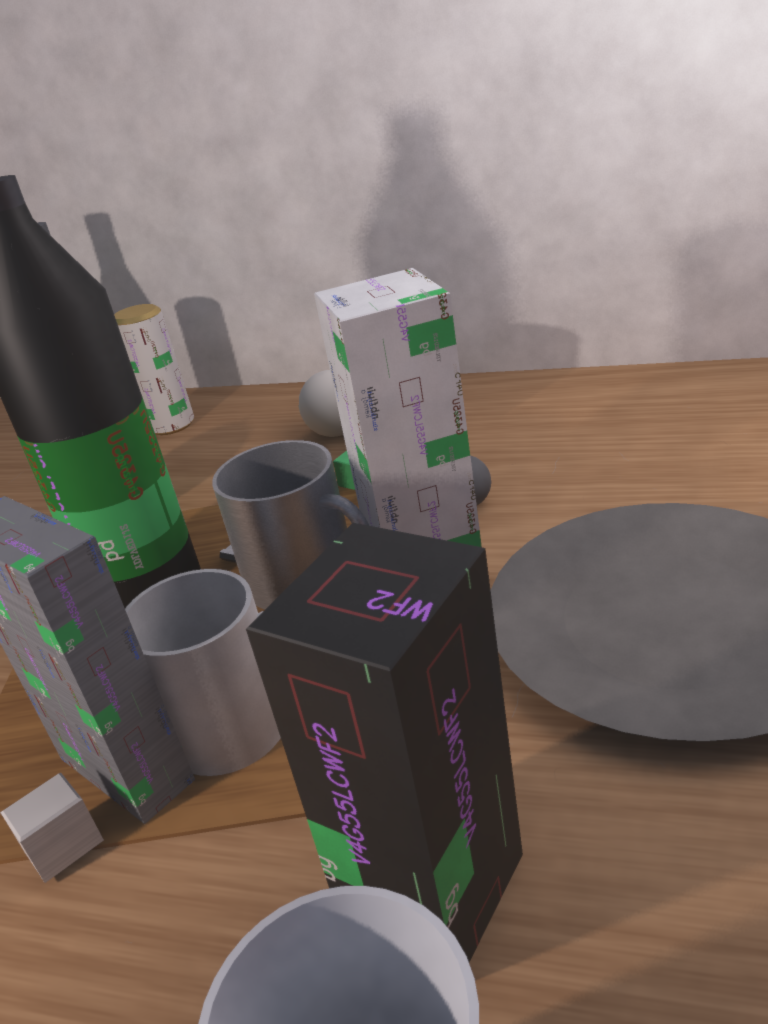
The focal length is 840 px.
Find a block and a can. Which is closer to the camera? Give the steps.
Block: pixel (52, 826), depth ≈ 43.8 cm
Can: pixel (155, 367), depth ≈ 88.6 cm
Depths: 43.8 < 88.6
Closer to the camera: block
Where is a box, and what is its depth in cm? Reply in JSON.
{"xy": [402, 404], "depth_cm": 52.6}
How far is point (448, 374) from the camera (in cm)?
52.5
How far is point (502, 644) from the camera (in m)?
0.528
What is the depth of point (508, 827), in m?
0.393
